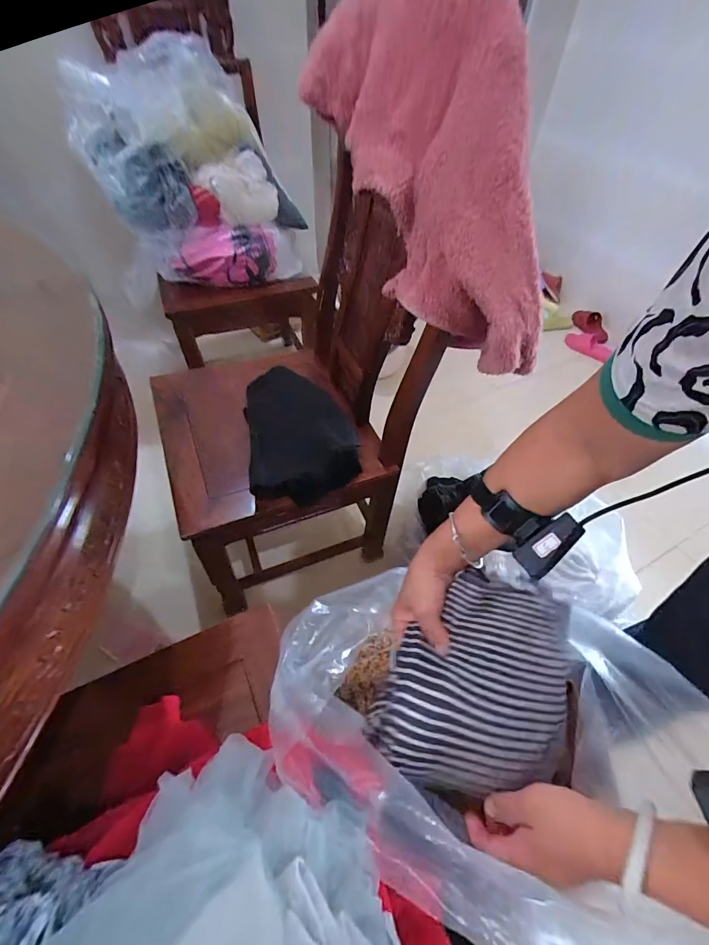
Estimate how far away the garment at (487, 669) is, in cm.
44.4
